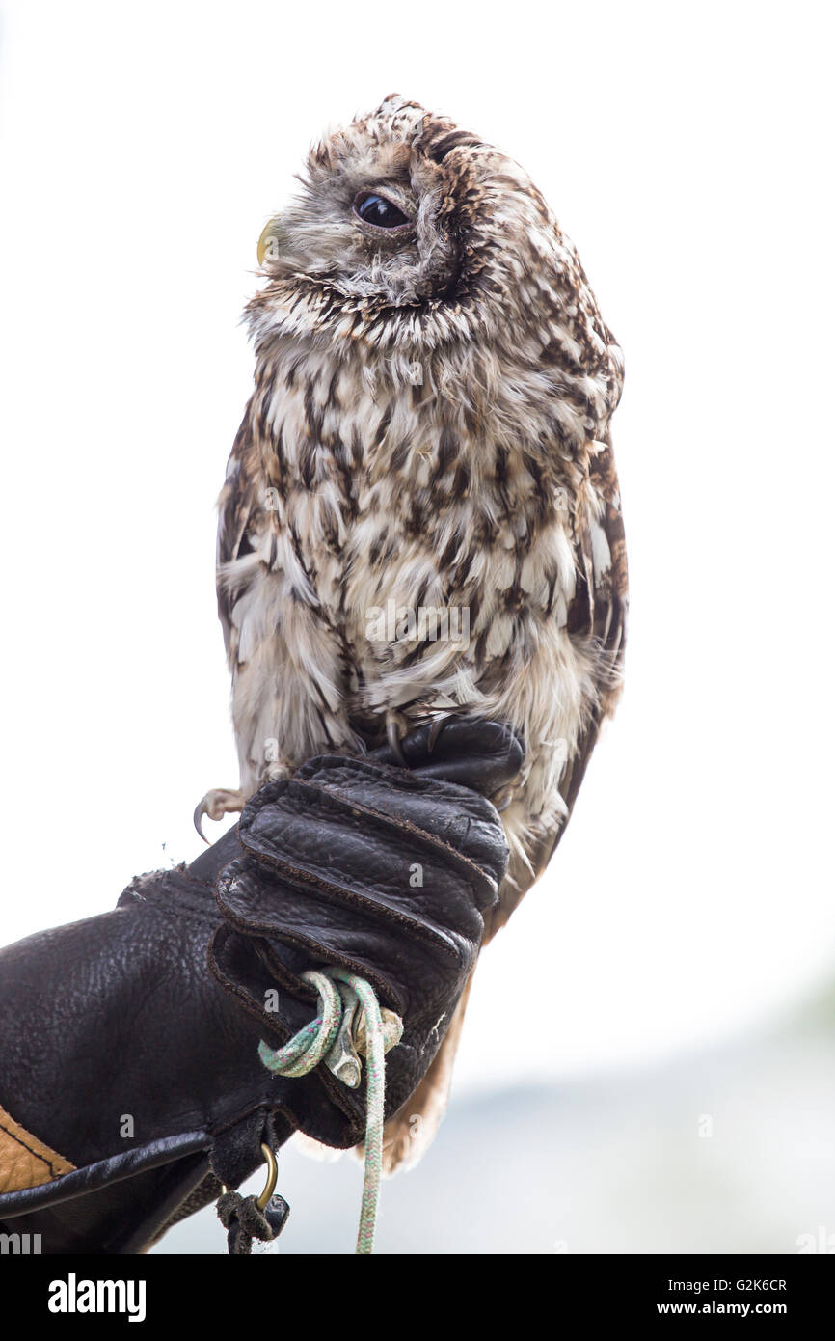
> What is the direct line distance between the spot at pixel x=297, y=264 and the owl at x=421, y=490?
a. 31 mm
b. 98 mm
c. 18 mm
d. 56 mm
b
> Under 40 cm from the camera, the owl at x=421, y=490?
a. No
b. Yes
a
